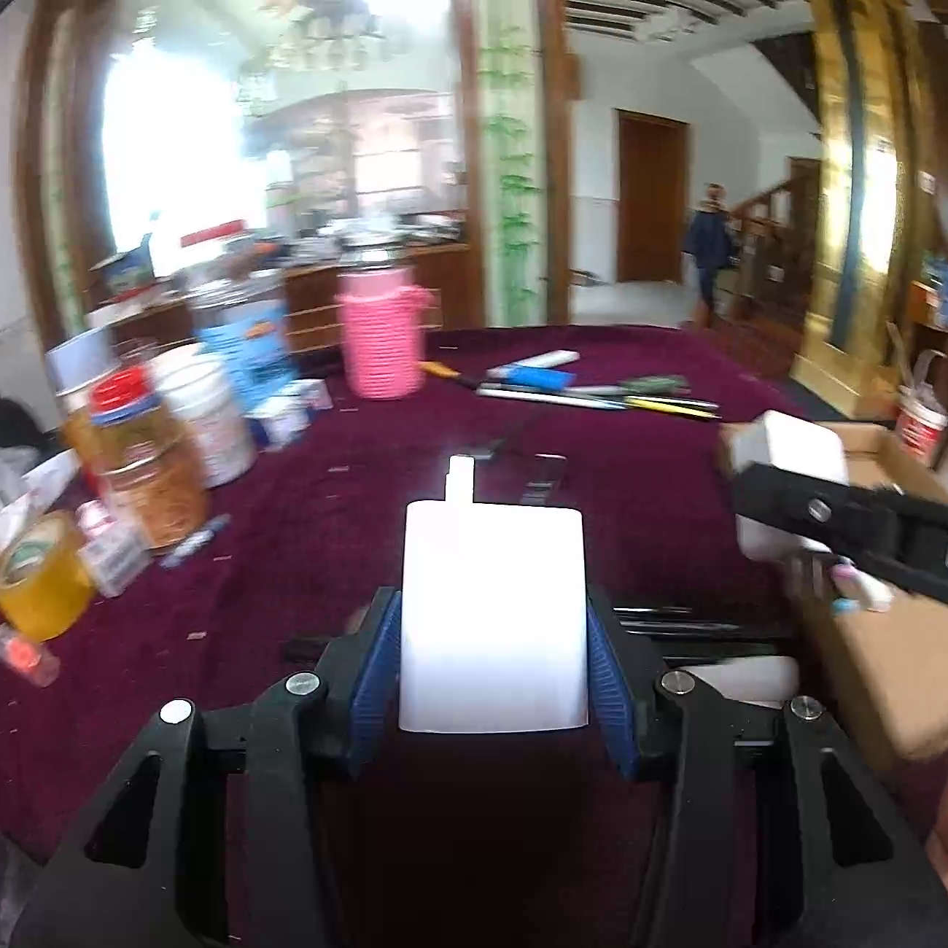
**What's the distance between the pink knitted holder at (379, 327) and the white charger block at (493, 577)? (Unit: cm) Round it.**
40 cm

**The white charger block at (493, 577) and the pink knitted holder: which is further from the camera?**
the pink knitted holder

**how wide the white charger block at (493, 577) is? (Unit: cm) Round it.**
4 cm

